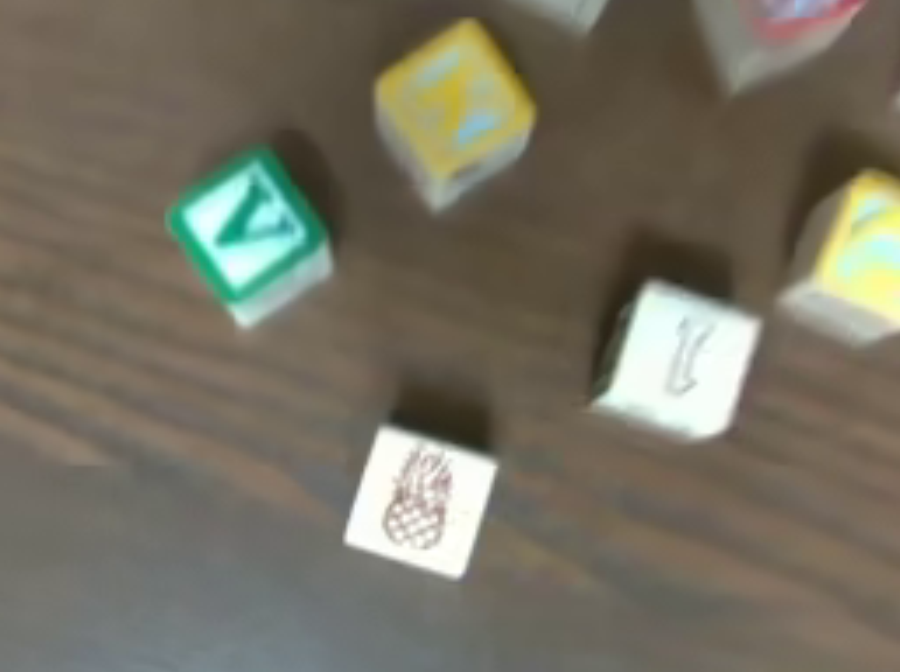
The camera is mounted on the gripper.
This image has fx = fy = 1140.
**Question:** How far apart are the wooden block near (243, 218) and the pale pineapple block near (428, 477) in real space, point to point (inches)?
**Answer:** 3.1

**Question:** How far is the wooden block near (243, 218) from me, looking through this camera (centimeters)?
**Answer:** 28.1

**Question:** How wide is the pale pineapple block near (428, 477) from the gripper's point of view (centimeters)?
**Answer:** 3.0

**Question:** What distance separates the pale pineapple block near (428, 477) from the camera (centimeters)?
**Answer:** 27.7

